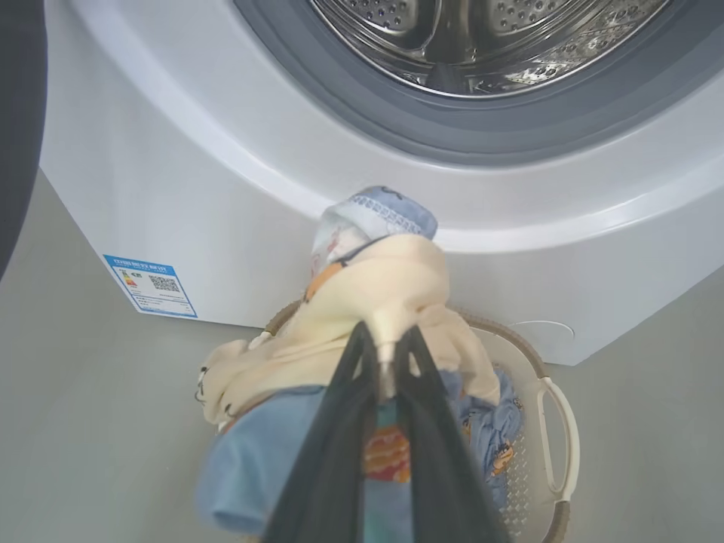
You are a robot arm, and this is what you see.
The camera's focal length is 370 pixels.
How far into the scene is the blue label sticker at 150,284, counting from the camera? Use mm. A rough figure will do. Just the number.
406

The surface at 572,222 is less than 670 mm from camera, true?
Yep.

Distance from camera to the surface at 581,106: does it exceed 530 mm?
Nope.

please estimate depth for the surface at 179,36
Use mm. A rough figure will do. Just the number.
211

